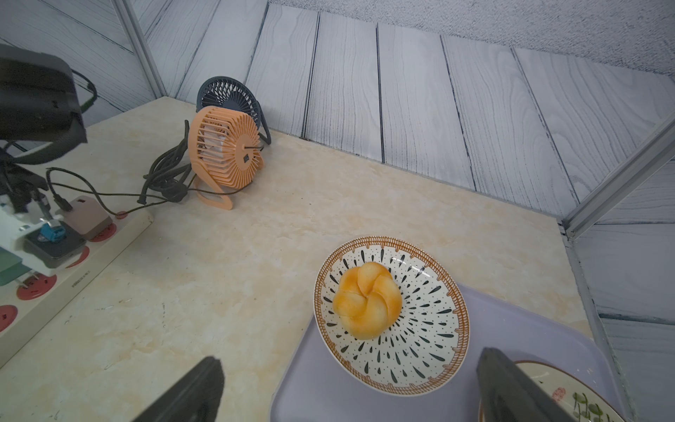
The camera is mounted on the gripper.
Figure out whether the dotted plate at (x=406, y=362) lies left or right of the hand.
right
Along the approach vector, what's the offset from the TCP to the orange fan?
~33.2 cm
For alignment with the orange fan, how should the TCP move sideways and vertically in the tool frame?
left by 18.5 cm, up by 3.3 cm
How far to go forward till I'm level with the dotted plate?
~12.2 cm
